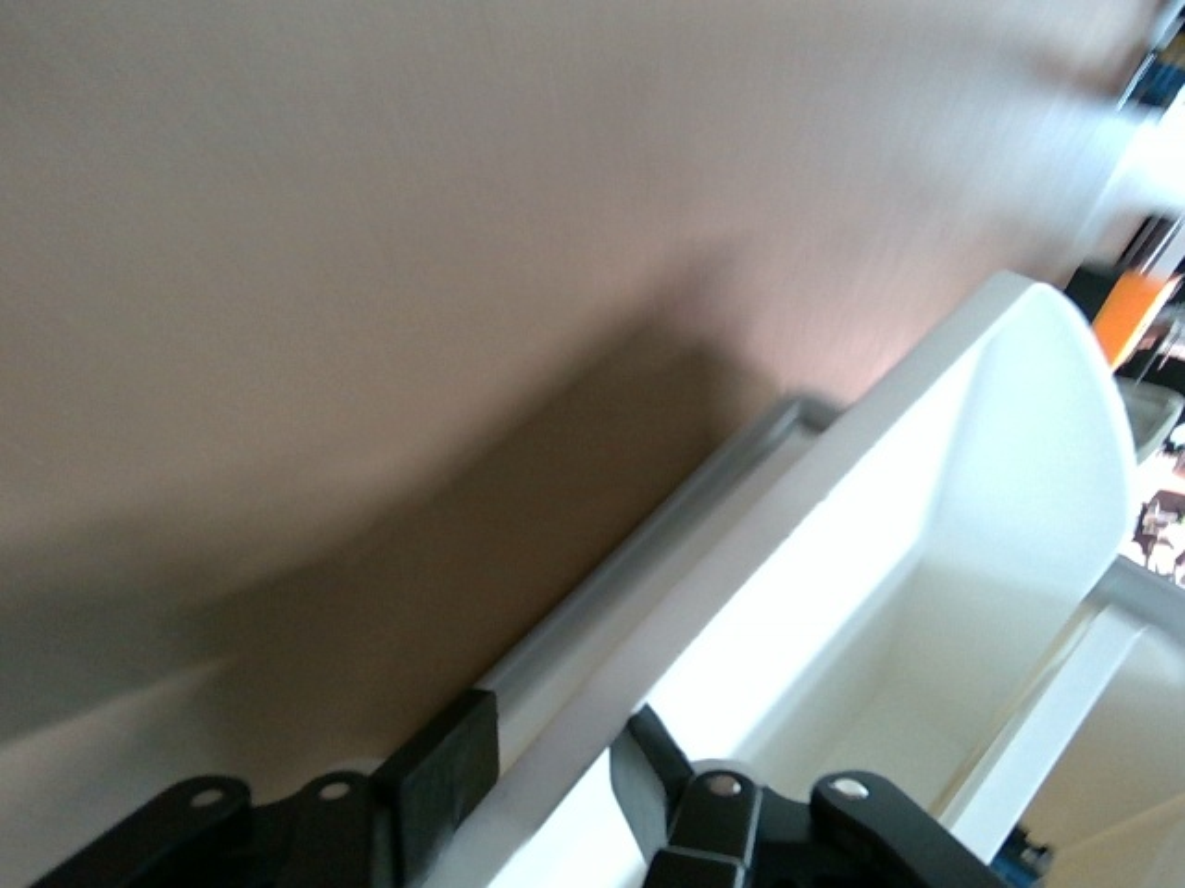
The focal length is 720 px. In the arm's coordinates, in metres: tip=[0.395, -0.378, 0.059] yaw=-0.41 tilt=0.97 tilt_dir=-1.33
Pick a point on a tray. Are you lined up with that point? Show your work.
Tray: at (963, 463)
Going straight down, the gripper lands at: (402, 554)
Error right in the picture ≈ 0.186 m
Error up in the picture ≈ -0.039 m, ignoring height (the point only appears above the landing spot because of the viewpoint)
Picture right, in the arm's axes = (cos(yaw), sin(yaw)) = (cos(-0.41), sin(-0.41)) = (0.917, -0.399)
Picture up, in the arm's axes = (-sin(yaw), cos(yaw)) = (0.399, 0.917)
Move = error right × picture right + error up × picture up = 0.186 × (0.917, -0.399) + (-0.039) × (0.399, 0.917) = (0.155, -0.110) m
Goal = tip + move = (0.395, -0.378) + (0.155, -0.110) = (0.550, -0.488) m
Distance to move = √(0.155² + (-0.110)²) = 0.190 m
Lined up (within 0.02 m)? 0.190 ≥ 0.02, so no
